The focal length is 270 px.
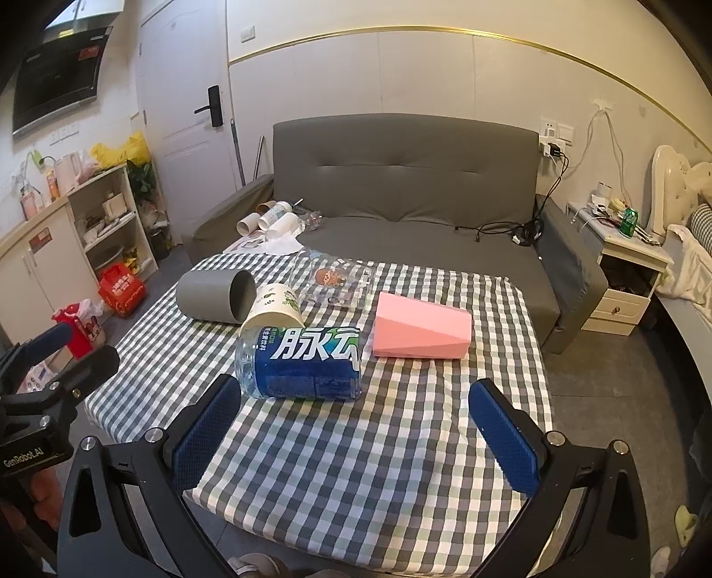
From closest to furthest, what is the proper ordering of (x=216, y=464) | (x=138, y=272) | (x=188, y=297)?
(x=216, y=464) → (x=188, y=297) → (x=138, y=272)

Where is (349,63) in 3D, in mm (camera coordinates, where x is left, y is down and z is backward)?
(27, -1019, -863)

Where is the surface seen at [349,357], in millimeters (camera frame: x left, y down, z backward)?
(6, 47, -217)

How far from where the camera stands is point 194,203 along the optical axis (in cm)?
156.4

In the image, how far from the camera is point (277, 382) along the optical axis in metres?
0.218

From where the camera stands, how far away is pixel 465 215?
1.014m

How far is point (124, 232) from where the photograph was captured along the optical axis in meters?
1.400

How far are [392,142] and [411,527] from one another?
3.766 feet

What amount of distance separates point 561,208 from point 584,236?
0.783ft

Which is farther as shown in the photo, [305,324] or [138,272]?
[138,272]

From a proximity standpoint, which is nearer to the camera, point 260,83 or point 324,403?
point 324,403

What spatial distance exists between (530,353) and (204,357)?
1.309 ft

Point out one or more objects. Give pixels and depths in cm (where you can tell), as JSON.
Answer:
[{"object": "pink faceted cup", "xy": [421, 329], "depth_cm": 25.6}, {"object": "checked table", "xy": [356, 467], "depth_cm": 19.9}, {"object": "cut blue bottle", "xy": [303, 363], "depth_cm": 21.8}, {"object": "grey sofa", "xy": [401, 178], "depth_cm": 102.4}, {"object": "clear plastic cup", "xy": [334, 280]}, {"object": "grey cup", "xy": [214, 296], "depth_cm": 30.9}]

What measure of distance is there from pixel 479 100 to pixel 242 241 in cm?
114.6

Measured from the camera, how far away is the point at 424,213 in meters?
1.066

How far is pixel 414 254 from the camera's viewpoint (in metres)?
0.871

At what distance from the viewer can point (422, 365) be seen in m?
0.281

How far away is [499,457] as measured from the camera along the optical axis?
0.073 metres
